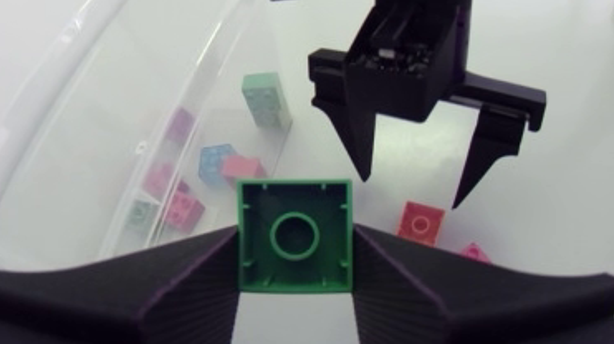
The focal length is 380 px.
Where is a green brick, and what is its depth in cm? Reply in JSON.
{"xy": [295, 235], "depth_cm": 10.1}
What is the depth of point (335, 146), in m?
0.35
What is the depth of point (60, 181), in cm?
27.5
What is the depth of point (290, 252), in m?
0.10
